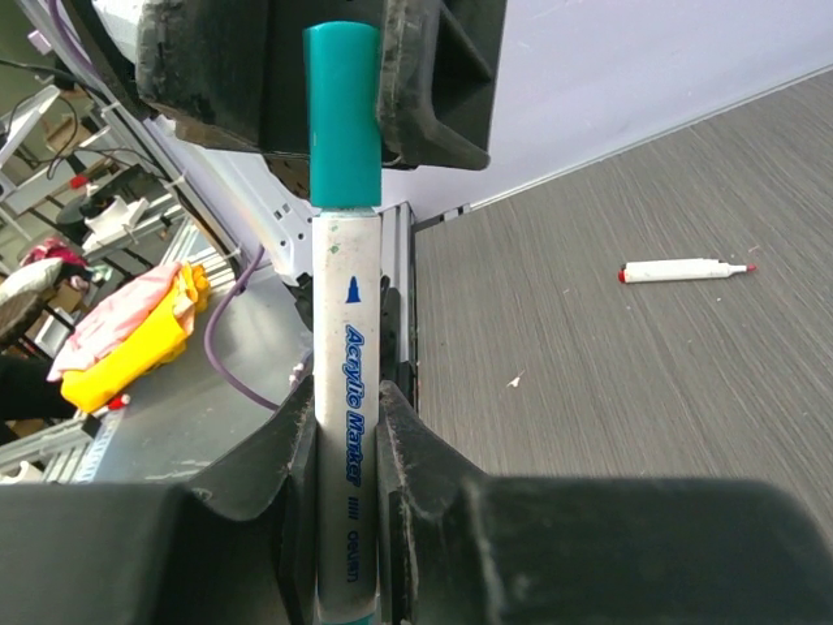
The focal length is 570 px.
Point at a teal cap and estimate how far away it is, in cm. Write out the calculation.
Pixel: (339, 42)
Edge pixels: (309, 115), (375, 114)
Size in the image = sqrt((375 - 309)^2 + (115 - 114)^2) = 66 px
Physical size ≈ 1.1 cm
Distance = focal length * physical size / size in the image = 570 * 1.1 / 66 = 9.5 cm
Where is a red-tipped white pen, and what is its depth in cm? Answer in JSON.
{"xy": [691, 267], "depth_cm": 51.7}
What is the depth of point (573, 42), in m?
0.70
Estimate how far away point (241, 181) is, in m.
0.52
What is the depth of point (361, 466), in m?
0.11
